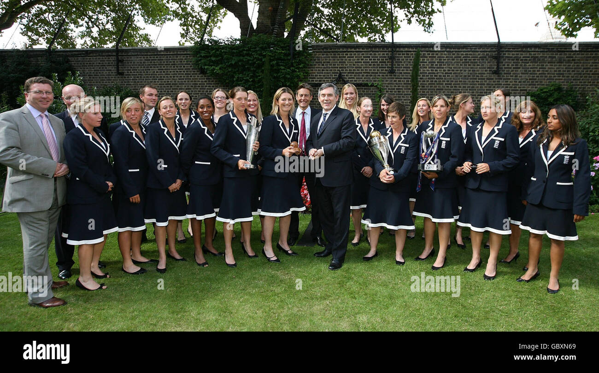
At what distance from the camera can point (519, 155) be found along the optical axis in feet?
17.8

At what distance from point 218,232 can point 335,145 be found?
348 cm

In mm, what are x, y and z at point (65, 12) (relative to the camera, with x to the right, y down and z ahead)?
(-11850, -8797, 20391)

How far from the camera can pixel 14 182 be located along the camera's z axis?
4.27 meters

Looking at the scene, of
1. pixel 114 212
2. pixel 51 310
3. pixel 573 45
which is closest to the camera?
pixel 51 310

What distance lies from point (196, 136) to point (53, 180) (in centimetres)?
189

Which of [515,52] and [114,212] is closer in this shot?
[114,212]

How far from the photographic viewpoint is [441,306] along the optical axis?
4512 millimetres

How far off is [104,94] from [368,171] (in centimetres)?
1421

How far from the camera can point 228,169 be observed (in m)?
5.74

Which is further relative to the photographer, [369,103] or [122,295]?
[369,103]

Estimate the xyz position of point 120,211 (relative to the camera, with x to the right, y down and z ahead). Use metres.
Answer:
(-2.40, 0.33, 5.41)

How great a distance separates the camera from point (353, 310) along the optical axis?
4438mm

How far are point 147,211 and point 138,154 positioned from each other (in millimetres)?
806

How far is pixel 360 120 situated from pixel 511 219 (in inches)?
108

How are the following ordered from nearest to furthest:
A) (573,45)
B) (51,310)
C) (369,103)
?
(51,310), (369,103), (573,45)

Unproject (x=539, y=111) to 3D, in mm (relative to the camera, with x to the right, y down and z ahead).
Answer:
(3379, -1055, 5680)

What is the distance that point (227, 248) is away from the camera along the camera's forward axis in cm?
593

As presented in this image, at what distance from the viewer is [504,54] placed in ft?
51.4

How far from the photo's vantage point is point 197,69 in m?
16.8

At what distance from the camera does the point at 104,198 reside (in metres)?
4.98

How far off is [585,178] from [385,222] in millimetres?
2499

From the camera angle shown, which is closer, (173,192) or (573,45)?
(173,192)
